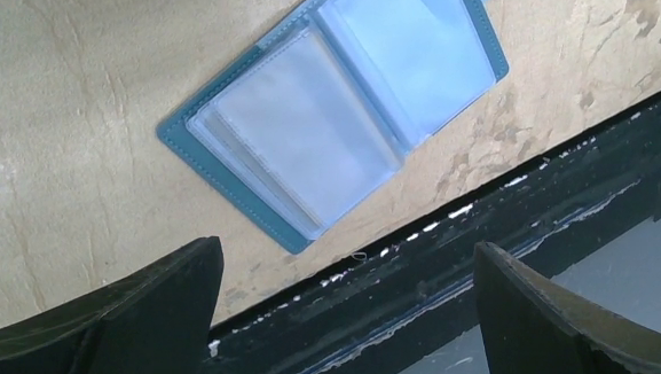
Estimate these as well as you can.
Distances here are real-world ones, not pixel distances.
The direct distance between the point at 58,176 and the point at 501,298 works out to 18.0 cm.
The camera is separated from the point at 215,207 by 24.4 cm.
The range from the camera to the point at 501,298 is 11.5 cm.
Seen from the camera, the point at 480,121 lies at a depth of 28.7 cm.
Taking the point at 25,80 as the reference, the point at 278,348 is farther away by 11.3 cm.
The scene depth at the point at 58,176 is 20.9 cm.
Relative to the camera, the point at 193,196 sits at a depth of 23.7 cm.
